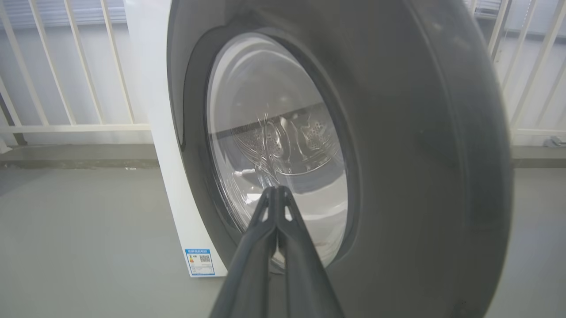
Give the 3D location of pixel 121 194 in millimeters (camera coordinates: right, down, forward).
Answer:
(-736, 186, 993)

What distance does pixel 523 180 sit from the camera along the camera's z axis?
116.2 cm

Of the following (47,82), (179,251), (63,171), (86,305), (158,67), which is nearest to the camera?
(158,67)

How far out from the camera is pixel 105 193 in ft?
3.274

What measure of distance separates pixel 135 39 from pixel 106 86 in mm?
941

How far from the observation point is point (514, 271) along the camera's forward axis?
638 millimetres

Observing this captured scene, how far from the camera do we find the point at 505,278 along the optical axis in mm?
618

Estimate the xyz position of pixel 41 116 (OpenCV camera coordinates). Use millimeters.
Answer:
(-1213, -191, 1044)

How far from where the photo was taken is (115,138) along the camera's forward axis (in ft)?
4.016

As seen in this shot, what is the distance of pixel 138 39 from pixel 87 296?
674mm

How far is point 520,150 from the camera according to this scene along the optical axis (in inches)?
51.76

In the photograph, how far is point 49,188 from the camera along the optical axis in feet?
3.371

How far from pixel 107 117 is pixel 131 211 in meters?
0.573

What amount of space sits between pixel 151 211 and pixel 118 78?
679 mm

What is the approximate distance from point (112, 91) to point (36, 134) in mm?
572

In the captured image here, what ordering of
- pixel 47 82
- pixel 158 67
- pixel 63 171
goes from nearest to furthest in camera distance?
pixel 158 67 → pixel 47 82 → pixel 63 171

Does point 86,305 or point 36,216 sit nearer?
point 86,305

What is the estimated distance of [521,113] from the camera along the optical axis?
1261 mm

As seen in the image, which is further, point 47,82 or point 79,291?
point 47,82

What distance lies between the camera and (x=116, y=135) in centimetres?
121.5

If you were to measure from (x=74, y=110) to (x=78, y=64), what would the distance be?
239 mm

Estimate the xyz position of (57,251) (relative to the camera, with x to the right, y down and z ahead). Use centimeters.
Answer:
(-74.7, 32.6, 69.0)

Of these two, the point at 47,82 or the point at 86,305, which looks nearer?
the point at 86,305
